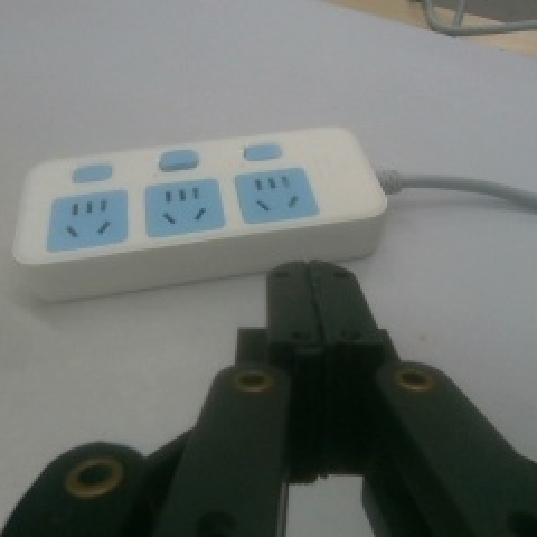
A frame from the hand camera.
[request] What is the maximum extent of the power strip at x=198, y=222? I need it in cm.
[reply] My estimate is 16.5 centimeters.
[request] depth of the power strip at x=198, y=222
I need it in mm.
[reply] I'd say 213 millimeters.
